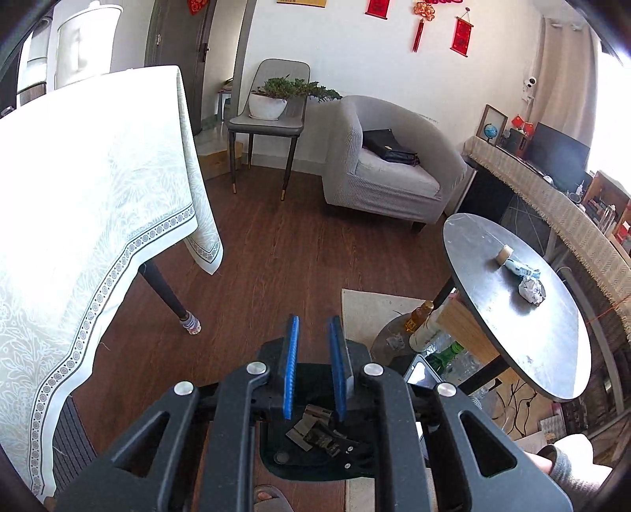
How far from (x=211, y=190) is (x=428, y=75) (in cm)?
165.5

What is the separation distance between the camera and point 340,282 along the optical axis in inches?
38.73

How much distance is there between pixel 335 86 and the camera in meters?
1.287

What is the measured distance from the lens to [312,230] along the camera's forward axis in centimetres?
120.9

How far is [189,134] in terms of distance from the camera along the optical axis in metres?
0.323

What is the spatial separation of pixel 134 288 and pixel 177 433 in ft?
3.147

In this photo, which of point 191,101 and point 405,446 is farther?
point 191,101

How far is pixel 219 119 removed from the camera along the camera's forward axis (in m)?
2.743

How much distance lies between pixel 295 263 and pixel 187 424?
96.2 centimetres

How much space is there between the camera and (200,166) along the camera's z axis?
4.798 ft

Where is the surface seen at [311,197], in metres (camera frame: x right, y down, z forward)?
(-0.010, -0.394, 1.470)

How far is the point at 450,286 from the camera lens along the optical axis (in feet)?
1.965

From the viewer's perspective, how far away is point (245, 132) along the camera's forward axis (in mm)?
1107

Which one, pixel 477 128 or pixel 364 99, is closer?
pixel 364 99

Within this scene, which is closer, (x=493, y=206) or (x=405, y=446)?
(x=405, y=446)

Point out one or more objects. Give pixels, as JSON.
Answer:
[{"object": "round table", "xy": [552, 354]}, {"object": "crumpled wad", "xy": [529, 290]}]

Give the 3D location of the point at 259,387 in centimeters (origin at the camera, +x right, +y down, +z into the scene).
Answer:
(-1.9, 4.6, 7.8)

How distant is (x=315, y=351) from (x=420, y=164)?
1.207m
